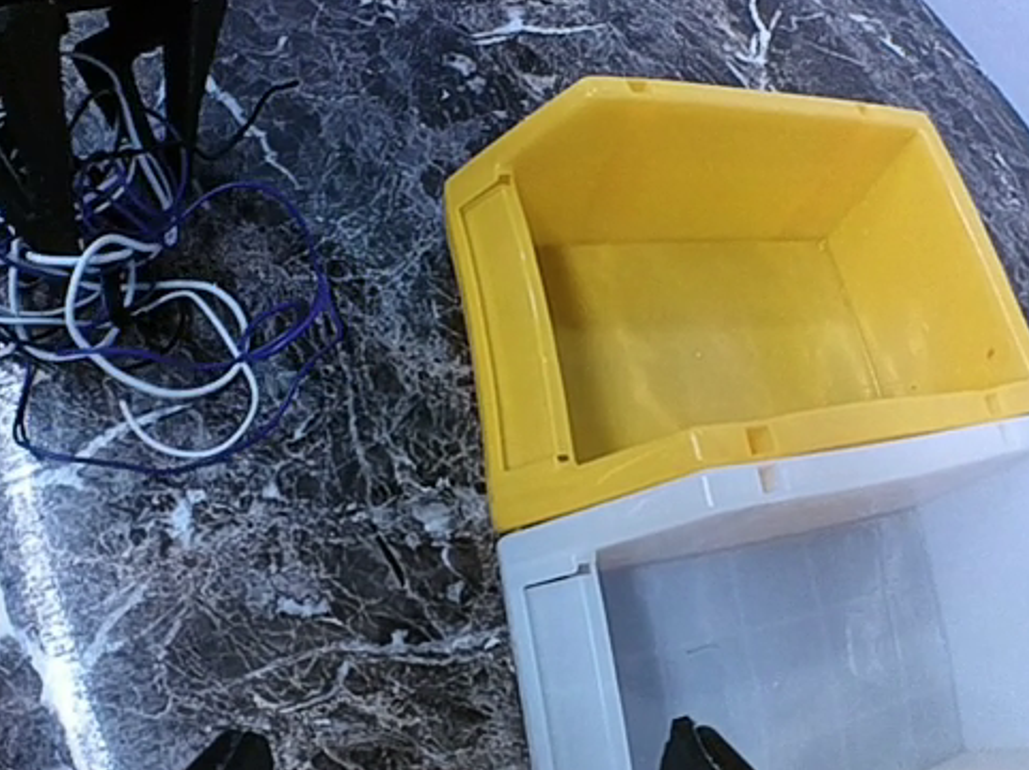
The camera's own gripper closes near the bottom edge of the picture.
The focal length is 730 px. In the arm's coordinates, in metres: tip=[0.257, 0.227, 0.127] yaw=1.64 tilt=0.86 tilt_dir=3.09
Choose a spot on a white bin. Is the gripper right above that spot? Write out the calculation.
White bin: at (884, 615)
Spot straight below the gripper: (412, 728)
Gap right in the picture: about 0.169 m
Gap up in the picture: about 0.028 m
Picture right, in the arm's axes = (cos(yaw), sin(yaw)) = (cos(1.64), sin(1.64)) = (-0.069, 0.998)
Picture up, in the arm's axes = (-sin(yaw), cos(yaw)) = (-0.998, -0.069)
Move = gap right * picture right + gap up * picture up = 0.169 * (-0.069, 0.998) + 0.028 * (-0.998, -0.069) = (-0.040, 0.167) m
Target = tip + move = (0.257, 0.227) + (-0.040, 0.167) = (0.217, 0.394) m
Length of the move = sqrt((-0.040)^2 + 0.167^2) = 0.172 m
Lined up (within 0.02 m)? 0.172 >= 0.02, so no
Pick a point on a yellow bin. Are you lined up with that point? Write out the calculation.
Yellow bin: at (714, 278)
Spot straight below the gripper: (412, 728)
Gap right in the picture: about 0.113 m
Gap up in the picture: about 0.162 m
Picture right, in the arm's axes = (cos(yaw), sin(yaw)) = (cos(1.64), sin(1.64)) = (-0.069, 0.998)
Picture up, in the arm's axes = (-sin(yaw), cos(yaw)) = (-0.998, -0.069)
Move = gap right * picture right + gap up * picture up = 0.113 * (-0.069, 0.998) + 0.162 * (-0.998, -0.069) = (-0.169, 0.102) m
Target = tip + move = (0.257, 0.227) + (-0.169, 0.102) = (0.088, 0.329) m
Length of the move = sqrt((-0.169)^2 + 0.102^2) = 0.197 m
Lined up (within 0.02 m)? 0.197 >= 0.02, so no
